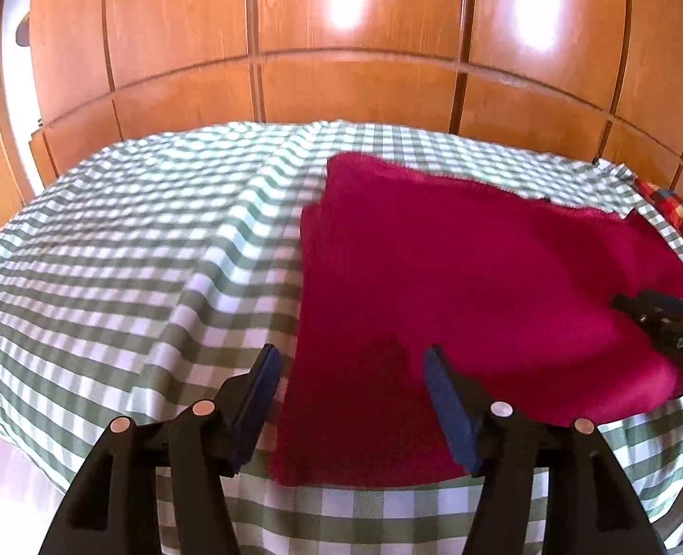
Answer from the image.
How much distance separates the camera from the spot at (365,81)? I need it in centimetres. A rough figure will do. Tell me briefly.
The spot at (365,81) sits about 48 centimetres away.
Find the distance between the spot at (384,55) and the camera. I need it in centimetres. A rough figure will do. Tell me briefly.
The spot at (384,55) sits about 44 centimetres away.
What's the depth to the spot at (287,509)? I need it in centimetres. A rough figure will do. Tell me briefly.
About 11 centimetres from the camera.
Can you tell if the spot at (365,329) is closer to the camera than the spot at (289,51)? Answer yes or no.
yes
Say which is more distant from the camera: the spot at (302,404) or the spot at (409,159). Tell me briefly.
The spot at (409,159), by depth.
